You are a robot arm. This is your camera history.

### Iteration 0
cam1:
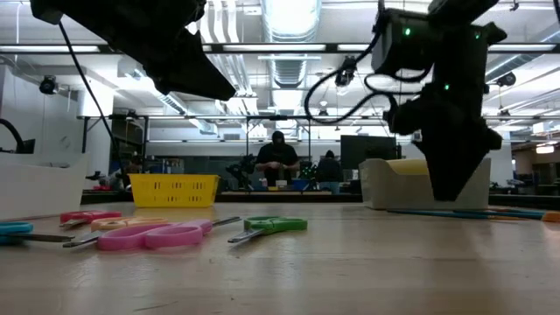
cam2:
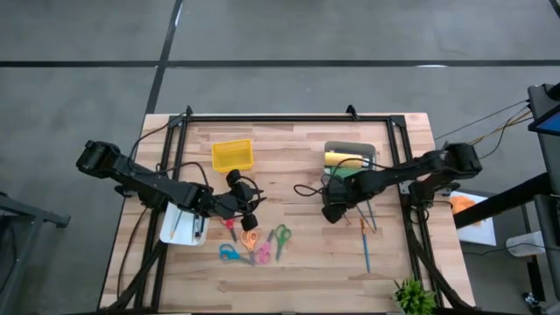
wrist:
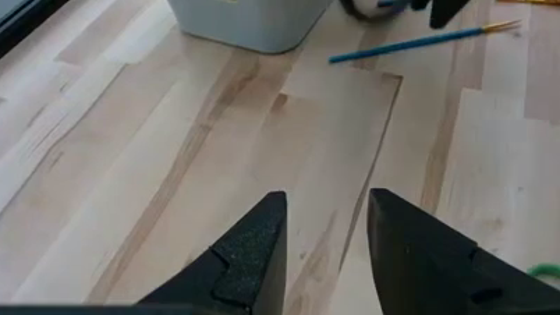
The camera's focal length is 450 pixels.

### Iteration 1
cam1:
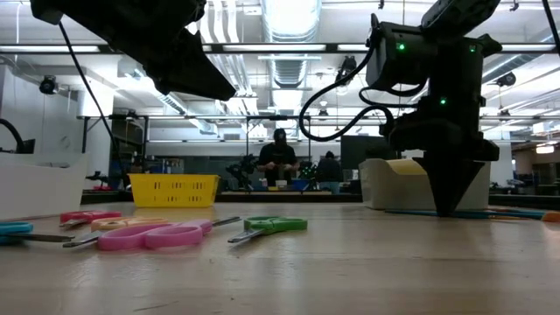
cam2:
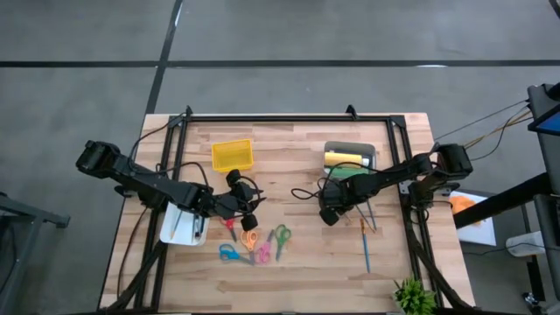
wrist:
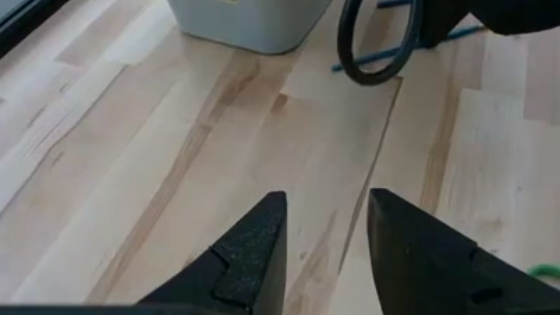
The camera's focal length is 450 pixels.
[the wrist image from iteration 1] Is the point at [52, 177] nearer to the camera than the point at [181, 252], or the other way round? The point at [181, 252] is nearer the lens.
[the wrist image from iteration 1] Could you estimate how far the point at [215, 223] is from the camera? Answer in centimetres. Around 28.7 centimetres.
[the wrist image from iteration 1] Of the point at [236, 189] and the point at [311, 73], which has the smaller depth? I'd say the point at [236, 189].
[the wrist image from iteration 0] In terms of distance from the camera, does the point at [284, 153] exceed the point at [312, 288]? yes
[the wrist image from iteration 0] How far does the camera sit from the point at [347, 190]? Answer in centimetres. Maybe 29.0 centimetres.
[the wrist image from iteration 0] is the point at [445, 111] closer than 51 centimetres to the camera yes
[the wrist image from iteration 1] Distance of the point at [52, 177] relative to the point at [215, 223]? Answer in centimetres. Roughly 13.0 centimetres.
